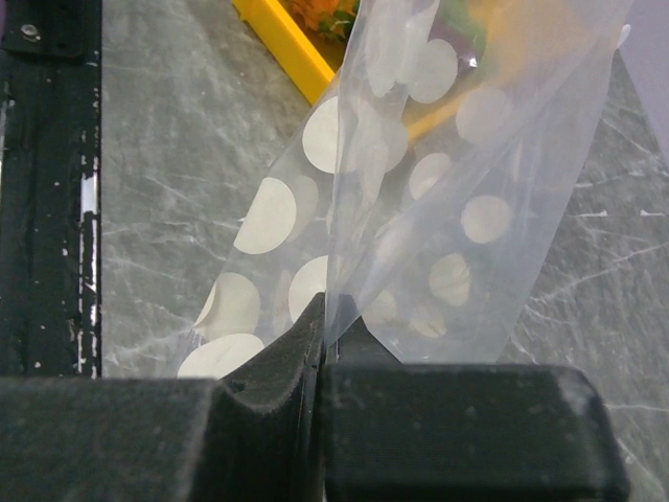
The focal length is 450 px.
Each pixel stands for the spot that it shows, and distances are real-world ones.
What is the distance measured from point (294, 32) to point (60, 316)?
28.6 centimetres

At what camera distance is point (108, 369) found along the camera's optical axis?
1.026 ft

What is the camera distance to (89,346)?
0.31 m

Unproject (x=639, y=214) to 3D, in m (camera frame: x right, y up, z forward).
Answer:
(0.388, 0.046, 0.558)

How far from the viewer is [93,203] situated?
0.35 metres

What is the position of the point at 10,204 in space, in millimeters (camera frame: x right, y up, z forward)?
(-228, 33, 326)

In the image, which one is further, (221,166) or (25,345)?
(221,166)

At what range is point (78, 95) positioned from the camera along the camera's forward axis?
0.37m

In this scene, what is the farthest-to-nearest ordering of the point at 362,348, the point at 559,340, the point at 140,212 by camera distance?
the point at 559,340 > the point at 140,212 > the point at 362,348

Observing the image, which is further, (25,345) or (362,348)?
(25,345)

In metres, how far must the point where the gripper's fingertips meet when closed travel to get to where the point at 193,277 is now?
0.23

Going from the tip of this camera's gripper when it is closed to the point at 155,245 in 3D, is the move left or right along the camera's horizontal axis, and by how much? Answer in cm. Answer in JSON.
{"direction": "left", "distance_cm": 13.7}

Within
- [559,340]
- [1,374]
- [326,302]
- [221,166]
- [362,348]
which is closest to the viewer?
[362,348]

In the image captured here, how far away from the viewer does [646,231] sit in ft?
1.81

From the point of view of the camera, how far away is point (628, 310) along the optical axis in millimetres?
495

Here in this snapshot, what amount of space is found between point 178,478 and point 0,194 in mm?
374

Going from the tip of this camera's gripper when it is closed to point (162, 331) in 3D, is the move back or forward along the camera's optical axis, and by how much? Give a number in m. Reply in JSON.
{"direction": "forward", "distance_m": 0.183}

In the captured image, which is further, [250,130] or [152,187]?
[250,130]

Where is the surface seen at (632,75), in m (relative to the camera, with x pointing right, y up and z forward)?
(0.452, 0.265, 0.661)

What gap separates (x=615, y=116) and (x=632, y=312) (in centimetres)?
28.8

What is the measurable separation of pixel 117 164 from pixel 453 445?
1.269ft

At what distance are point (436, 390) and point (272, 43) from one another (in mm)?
453

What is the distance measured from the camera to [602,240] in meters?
0.52

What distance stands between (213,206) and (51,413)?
356 millimetres

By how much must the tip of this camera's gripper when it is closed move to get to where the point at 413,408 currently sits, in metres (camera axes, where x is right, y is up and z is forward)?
(0.005, 0.007, -0.117)

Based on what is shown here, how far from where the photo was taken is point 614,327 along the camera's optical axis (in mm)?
479

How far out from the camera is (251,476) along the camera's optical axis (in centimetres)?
4.7
